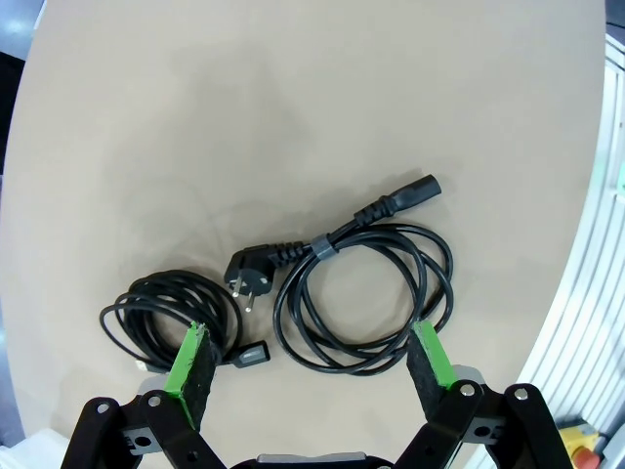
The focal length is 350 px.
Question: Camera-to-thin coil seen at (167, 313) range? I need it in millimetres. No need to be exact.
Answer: 251

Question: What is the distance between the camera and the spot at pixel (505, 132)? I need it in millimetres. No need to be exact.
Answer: 243

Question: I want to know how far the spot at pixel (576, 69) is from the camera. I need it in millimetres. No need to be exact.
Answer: 222

